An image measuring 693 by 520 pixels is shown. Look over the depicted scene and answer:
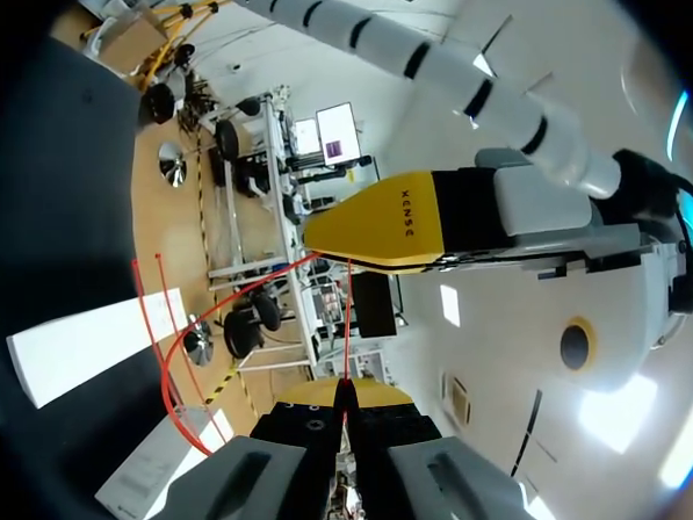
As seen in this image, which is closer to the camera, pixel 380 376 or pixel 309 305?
pixel 309 305

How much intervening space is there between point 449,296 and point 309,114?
353.1 cm

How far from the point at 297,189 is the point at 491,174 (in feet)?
6.749

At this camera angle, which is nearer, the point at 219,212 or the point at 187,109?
the point at 187,109

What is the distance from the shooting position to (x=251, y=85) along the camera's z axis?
215.1 centimetres

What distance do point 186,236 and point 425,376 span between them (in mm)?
5017

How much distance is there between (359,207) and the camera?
0.261 ft

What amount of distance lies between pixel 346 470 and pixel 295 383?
163.8cm

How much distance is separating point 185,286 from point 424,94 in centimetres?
362.3

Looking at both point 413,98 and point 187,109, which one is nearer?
point 187,109

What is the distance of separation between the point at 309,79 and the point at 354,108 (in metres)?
1.137

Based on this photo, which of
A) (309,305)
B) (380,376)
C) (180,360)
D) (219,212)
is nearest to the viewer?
(180,360)

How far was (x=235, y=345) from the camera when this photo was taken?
1345mm

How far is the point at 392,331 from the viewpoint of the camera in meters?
2.132

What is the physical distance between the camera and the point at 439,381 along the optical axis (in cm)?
428.6

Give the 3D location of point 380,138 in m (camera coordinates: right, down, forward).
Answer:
(0.714, -2.599, 4.757)

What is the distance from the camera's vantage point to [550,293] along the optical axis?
4.602 feet

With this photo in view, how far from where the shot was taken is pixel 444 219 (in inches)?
2.83

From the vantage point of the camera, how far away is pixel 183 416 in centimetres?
28.3

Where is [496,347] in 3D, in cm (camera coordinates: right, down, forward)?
(171.5, 97.9, 228.9)

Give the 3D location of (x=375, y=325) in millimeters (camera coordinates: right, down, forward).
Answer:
(266, 598, 2175)

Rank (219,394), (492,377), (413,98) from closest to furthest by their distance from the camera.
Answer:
(219,394), (492,377), (413,98)

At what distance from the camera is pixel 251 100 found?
4.091 ft
